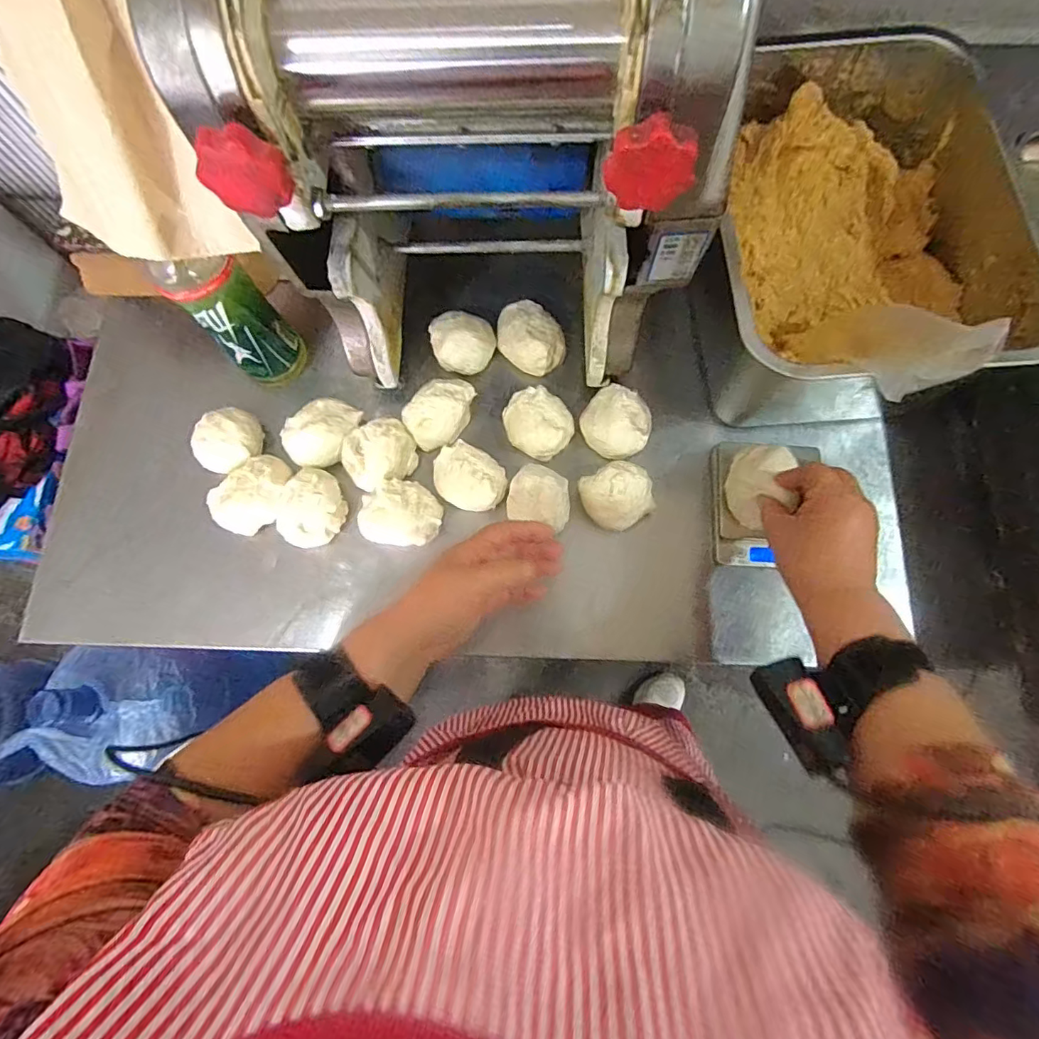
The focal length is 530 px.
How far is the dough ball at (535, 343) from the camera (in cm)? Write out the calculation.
Endpoints: (530, 300), (531, 376)
True size ~ 8.3 cm
Size in pixels = sqrt((531 - 530)**2 + (376 - 300)**2) = 76 px
Depth = focal length * true size / size in pixels = 530 * 8.3 / 76 = 57.9 cm
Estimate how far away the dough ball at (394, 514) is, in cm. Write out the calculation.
Endpoints: (356, 515), (443, 514)
True size ~ 8.6 cm
Size in pixels = sqrt((443 - 356)**2 + (515 - 514)**2) = 87 px
Depth = focal length * true size / size in pixels = 530 * 8.6 / 87 = 52.4 cm
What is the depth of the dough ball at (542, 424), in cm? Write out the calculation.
Endpoints: (509, 400), (568, 444)
True size ~ 7.7 cm
Size in pixels = sqrt((568 - 509)**2 + (444 - 400)**2) = 74 px
Depth = focal length * true size / size in pixels = 530 * 7.7 / 74 = 55.1 cm
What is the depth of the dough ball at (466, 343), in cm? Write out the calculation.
Endpoints: (429, 343), (496, 343)
True size ~ 7.3 cm
Size in pixels = 496 - 429 = 67 px
Depth = focal length * true size / size in pixels = 530 * 7.3 / 67 = 57.7 cm
